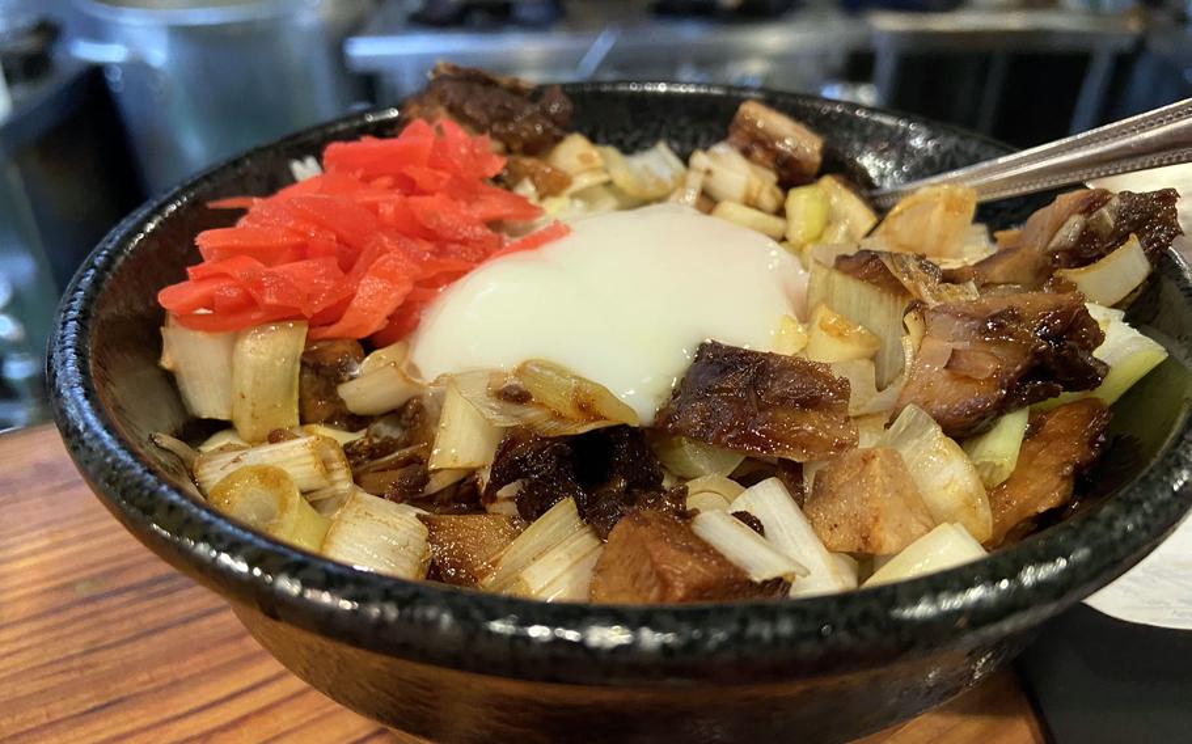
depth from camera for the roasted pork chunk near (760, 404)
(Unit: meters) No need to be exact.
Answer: 0.18 meters or so.
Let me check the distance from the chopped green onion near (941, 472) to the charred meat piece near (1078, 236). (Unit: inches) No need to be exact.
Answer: It comes to 2 inches.
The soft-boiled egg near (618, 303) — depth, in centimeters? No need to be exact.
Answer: Somewhere near 21 centimeters.
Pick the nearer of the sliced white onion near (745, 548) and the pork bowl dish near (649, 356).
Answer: Closer: the sliced white onion
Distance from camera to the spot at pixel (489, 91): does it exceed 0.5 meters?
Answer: nope
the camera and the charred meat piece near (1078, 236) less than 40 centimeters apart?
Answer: yep
